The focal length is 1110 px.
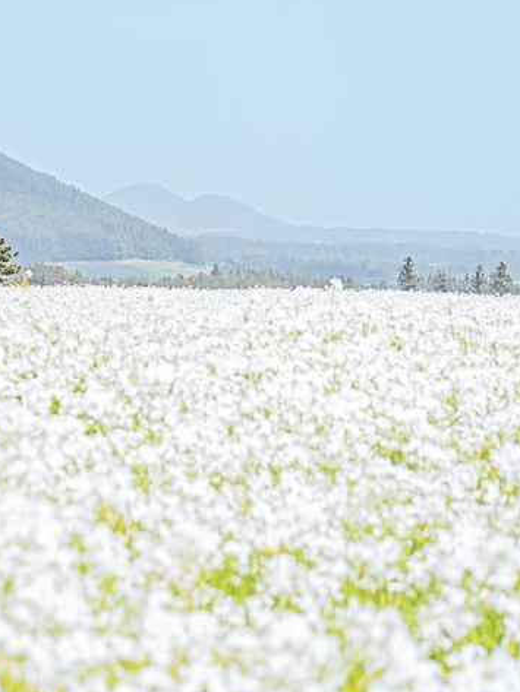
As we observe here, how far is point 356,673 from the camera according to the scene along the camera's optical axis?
5.29 meters

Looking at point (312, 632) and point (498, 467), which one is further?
point (498, 467)

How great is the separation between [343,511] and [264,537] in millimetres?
814

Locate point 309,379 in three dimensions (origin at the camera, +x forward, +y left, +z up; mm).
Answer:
(11627, -514, -346)

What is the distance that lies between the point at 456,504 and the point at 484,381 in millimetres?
4481

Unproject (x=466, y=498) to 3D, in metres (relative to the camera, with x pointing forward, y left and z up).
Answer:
(8.21, -1.49, -1.09)

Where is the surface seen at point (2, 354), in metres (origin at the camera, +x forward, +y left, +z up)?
(12.47, 2.90, -0.10)

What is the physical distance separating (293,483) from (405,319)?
8.42 metres

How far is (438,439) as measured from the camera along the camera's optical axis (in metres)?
9.82

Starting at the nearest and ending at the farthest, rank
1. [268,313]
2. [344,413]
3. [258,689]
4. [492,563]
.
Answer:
[258,689] → [492,563] → [344,413] → [268,313]

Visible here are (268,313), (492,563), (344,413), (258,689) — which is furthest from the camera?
(268,313)

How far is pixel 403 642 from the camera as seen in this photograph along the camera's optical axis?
503 centimetres

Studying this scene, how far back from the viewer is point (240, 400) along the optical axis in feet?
35.2

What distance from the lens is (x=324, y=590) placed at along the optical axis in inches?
240

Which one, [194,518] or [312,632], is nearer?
[312,632]

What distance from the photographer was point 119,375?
1156 centimetres

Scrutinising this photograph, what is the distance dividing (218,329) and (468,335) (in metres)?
3.29

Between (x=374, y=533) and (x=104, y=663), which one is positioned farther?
(x=374, y=533)

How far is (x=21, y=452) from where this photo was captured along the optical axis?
26.9 feet

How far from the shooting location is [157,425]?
9.70 meters

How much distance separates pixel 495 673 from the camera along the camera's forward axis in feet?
17.0

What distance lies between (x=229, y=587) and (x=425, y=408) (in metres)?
4.55

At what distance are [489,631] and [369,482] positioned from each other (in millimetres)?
1792
